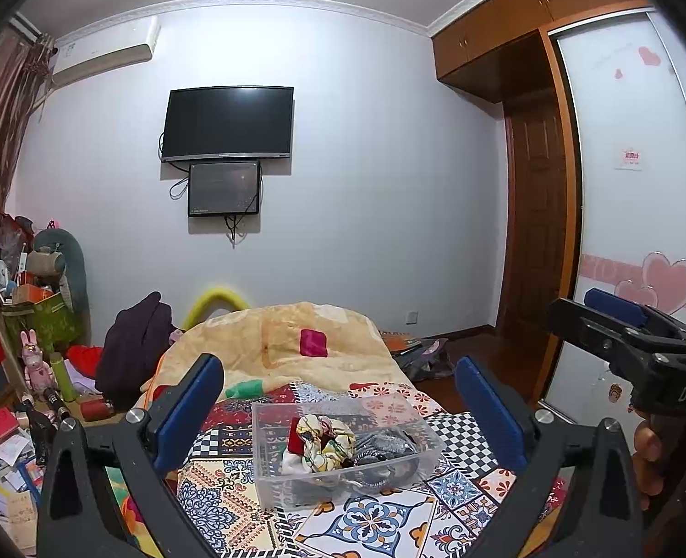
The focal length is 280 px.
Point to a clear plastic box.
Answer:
(267, 443)

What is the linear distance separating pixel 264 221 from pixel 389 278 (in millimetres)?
876

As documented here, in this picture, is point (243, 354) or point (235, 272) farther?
point (235, 272)

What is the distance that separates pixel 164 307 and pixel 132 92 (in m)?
1.38

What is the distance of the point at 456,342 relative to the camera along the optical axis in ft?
6.99

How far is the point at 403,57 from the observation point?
153.8cm

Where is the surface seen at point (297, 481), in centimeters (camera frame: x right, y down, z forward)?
(-5.2, 23.4, 26.1)

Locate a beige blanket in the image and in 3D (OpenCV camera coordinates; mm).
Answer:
(294, 342), at (-141, 187, 807)

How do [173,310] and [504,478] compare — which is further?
[173,310]

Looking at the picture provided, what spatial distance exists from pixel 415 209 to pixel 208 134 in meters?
1.36

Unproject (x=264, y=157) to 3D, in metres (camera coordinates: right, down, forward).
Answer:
(-0.421, -0.650, 1.371)

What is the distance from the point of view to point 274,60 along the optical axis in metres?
1.30

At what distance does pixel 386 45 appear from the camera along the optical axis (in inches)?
58.26

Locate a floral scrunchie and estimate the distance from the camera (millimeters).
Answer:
(324, 443), 323 millimeters

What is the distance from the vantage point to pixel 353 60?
56.90 inches

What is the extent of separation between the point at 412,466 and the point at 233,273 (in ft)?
4.69

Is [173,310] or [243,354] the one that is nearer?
[243,354]

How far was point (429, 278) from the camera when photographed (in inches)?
76.80

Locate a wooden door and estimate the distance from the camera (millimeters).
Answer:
[537,218], 1703 millimeters

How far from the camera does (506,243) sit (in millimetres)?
2055

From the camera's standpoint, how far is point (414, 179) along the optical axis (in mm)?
1753
